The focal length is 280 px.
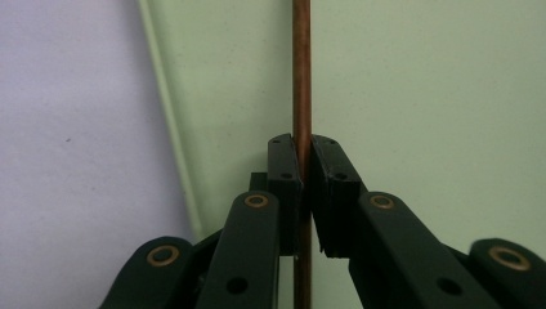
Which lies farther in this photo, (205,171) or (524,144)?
(524,144)

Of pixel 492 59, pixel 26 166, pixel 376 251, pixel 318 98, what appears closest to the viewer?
pixel 376 251

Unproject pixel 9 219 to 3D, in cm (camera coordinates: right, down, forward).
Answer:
(-8.3, 2.0, 8.7)

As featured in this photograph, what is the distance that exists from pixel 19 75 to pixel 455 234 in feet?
0.630

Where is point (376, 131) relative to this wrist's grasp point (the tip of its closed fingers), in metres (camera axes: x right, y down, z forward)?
(0.038, -0.013, 0.018)

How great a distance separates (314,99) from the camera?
12.1 cm

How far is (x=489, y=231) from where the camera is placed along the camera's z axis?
5.74 inches

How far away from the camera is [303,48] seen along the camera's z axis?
0.306ft

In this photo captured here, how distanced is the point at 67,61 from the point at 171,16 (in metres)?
0.040

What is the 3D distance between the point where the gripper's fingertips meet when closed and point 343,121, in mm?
30

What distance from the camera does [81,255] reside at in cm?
9.1

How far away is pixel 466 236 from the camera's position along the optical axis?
0.460 ft

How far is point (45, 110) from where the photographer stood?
93 mm

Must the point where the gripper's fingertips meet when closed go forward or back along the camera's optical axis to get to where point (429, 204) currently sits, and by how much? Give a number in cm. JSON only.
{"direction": "forward", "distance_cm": 2.3}

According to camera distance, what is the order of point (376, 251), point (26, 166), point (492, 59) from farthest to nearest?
point (492, 59), point (26, 166), point (376, 251)

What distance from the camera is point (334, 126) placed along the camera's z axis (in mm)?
123

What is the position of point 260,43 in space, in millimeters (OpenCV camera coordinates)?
(-5, -46, 116)

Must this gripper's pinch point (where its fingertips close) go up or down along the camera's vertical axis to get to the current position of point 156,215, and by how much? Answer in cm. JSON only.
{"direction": "down", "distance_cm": 2.0}

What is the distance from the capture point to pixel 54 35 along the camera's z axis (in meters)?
0.096

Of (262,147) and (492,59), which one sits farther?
(492,59)

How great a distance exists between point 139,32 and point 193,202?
0.067 metres

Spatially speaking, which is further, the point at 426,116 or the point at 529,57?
the point at 529,57

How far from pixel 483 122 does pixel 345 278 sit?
116 mm

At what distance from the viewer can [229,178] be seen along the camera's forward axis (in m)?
0.106

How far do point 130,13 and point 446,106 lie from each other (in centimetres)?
15.2

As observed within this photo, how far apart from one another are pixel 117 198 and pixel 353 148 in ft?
0.314

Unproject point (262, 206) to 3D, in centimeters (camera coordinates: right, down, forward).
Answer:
(-0.3, 1.3, 6.9)
